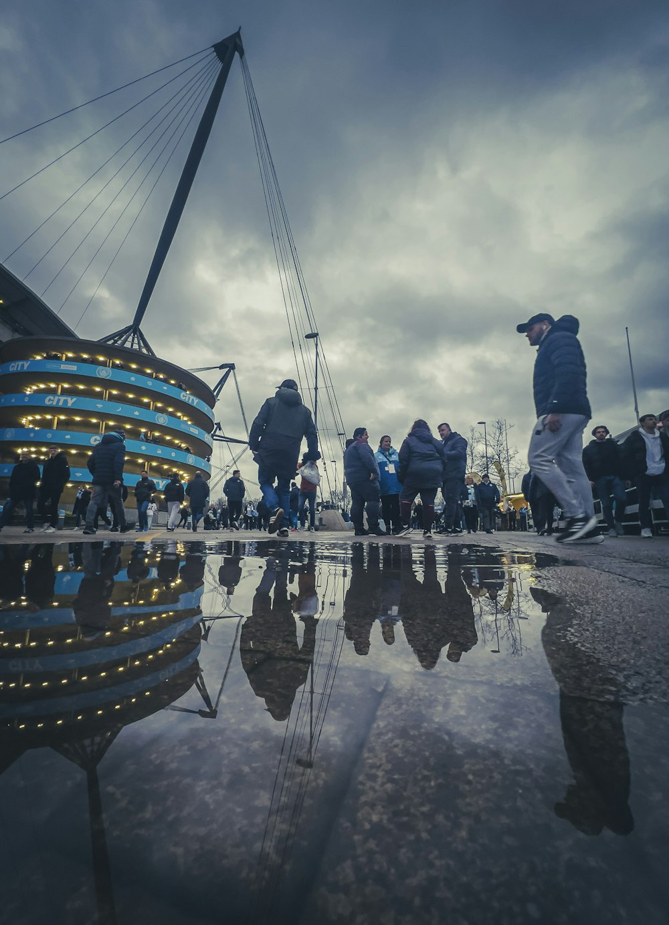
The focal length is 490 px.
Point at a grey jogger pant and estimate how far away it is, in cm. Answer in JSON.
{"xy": [562, 464], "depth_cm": 424.6}
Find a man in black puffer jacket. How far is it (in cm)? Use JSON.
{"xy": [560, 423], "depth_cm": 405.4}
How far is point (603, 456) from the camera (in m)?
6.19
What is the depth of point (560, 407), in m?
4.01
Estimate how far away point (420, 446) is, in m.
5.76
